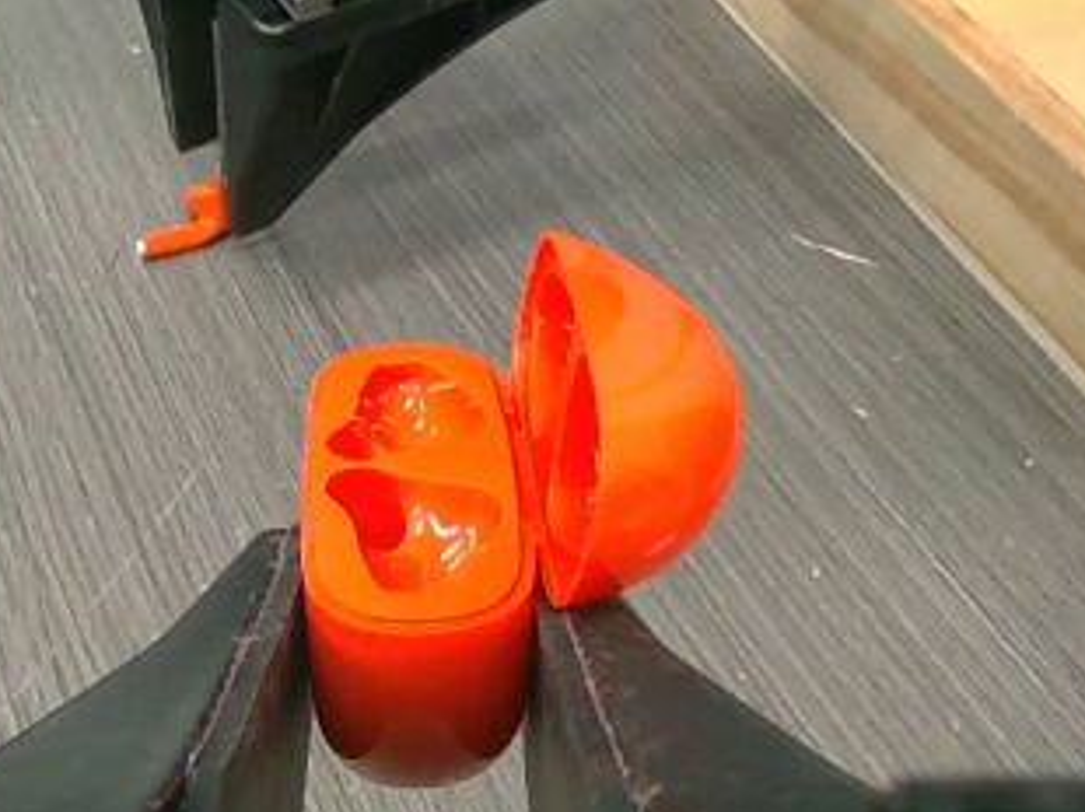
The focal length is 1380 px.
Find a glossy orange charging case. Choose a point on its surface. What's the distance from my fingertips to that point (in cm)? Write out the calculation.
Where the fingertips would meet: at (416, 565), depth ≈ 14.9 cm
Glossy orange charging case: at (467, 488), depth ≈ 12.6 cm
Forward = object depth - fingertip depth = 12.6 - 14.9 = -2.3 cm
Right of the fingertips ≈ 0.5 cm
Down from the fingertips ≈ -1.0 cm
Straight-line distance = sqrt(forward^2 + right^2 + down^2) = sqrt((-2.3)^2 + 0.5^2 + (-1.0)^2) = 2.6 cm
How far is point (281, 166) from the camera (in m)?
0.343
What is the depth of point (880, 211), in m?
0.401
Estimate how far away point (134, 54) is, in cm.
42.6
